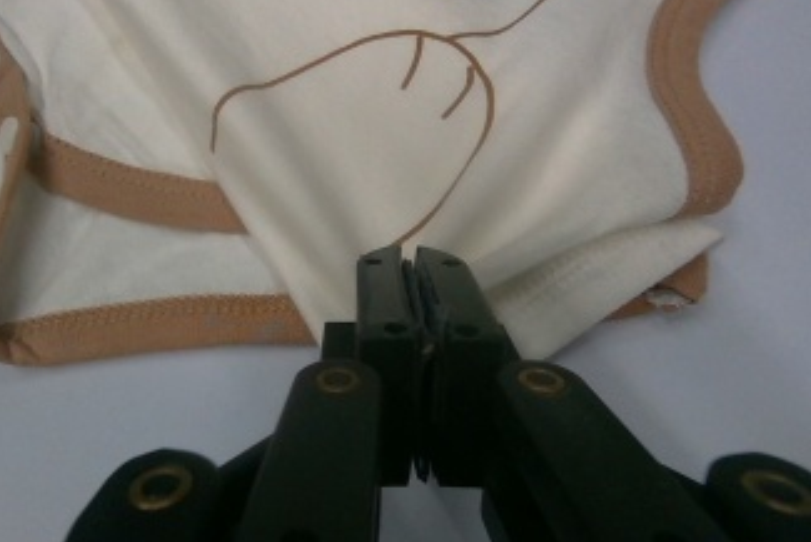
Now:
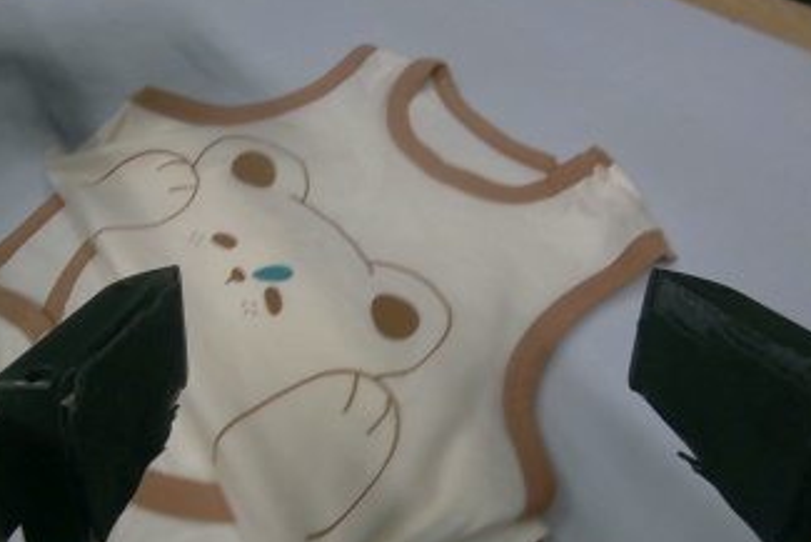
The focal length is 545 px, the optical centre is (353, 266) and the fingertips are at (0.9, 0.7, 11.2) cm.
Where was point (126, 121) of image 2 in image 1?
out of view
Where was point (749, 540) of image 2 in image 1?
out of view
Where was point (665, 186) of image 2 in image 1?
out of view
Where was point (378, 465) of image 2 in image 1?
[462, 158]
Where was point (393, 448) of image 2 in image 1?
[484, 132]
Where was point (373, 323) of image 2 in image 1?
out of view
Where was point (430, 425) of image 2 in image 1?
[539, 98]
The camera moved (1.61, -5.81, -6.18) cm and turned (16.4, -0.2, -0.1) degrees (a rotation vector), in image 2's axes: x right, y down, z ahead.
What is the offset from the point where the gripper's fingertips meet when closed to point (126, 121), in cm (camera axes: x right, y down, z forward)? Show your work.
Match in image 1: out of view, so can't triangulate
Depth ≈ 30.7 cm
Right of the camera ≈ -12.9 cm
Down from the camera ≈ -8.3 cm
From the fingertips = (right, down, depth) - fingertips = (-12.9, -8.3, 30.7) - (0.9, 0.7, 11.2) = (-13.8, -9.0, 19.5) cm
Is that point where the fingertips would close? no
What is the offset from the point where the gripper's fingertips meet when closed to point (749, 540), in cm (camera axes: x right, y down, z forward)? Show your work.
Match in image 1: out of view, so can't triangulate
Depth ≈ 16.5 cm
Right of the camera ≈ 12.1 cm
Down from the camera ≈ 8.4 cm
From the fingertips = (right, down, depth) - fingertips = (12.1, 8.4, 16.5) - (0.9, 0.7, 11.2) = (11.2, 7.7, 5.3) cm
Is that point where the fingertips would close? no
